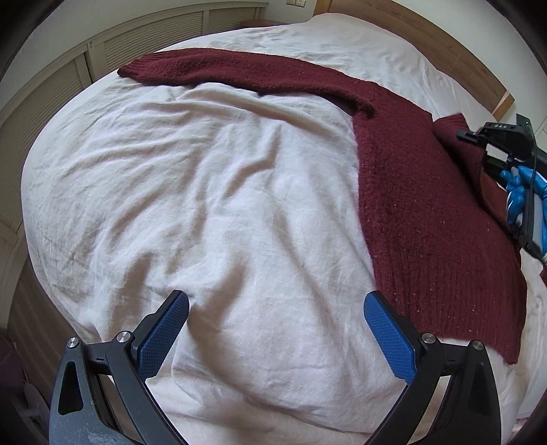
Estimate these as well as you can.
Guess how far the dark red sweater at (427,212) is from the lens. approx. 18.2 centimeters
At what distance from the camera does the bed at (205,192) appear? approx. 16.8 centimeters
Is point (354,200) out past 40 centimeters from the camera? no
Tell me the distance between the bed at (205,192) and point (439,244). approx. 23.2 centimeters
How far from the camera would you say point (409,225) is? approx. 16.9 centimeters
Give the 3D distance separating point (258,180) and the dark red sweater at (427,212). approx. 17.9 centimeters
